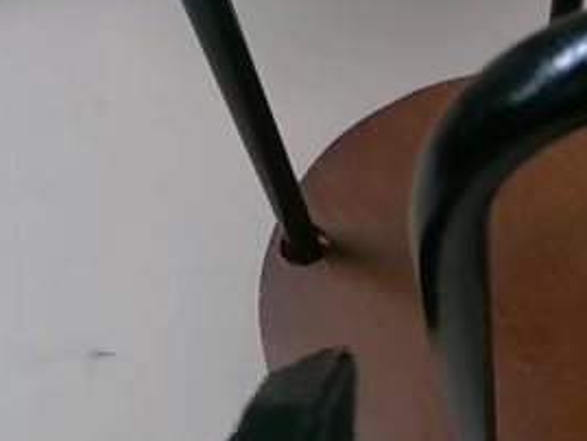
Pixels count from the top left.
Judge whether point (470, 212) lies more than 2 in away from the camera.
Yes.
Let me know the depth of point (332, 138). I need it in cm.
Approximately 19.7 cm.
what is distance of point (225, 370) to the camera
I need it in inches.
Approximately 6.9 in.
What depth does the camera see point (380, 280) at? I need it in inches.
Approximately 6.9 in.
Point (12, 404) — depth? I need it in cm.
Approximately 18.1 cm.
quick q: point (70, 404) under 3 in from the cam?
No.
